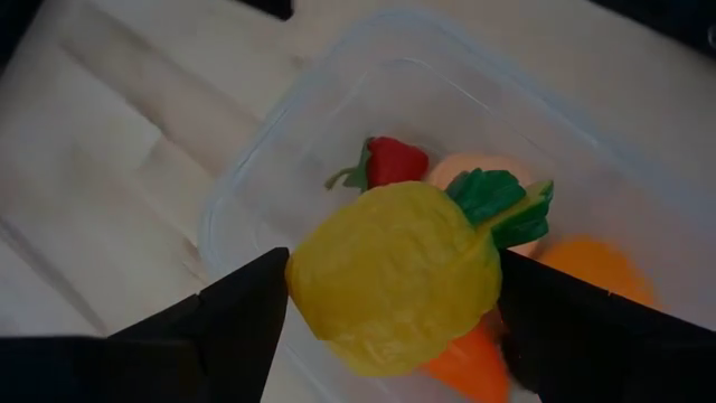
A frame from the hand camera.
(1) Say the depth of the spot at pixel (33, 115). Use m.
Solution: That's 0.274 meters.
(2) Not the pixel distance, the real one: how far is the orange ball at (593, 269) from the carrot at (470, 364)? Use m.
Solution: ~0.061 meters
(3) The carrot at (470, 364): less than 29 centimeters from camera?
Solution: yes
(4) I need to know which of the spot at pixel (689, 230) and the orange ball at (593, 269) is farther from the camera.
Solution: The spot at pixel (689, 230) is the farther one.
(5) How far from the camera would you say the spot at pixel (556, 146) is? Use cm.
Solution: It's about 18.0 centimeters away.
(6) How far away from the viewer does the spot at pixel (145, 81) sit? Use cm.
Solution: Close to 25.1 centimeters.
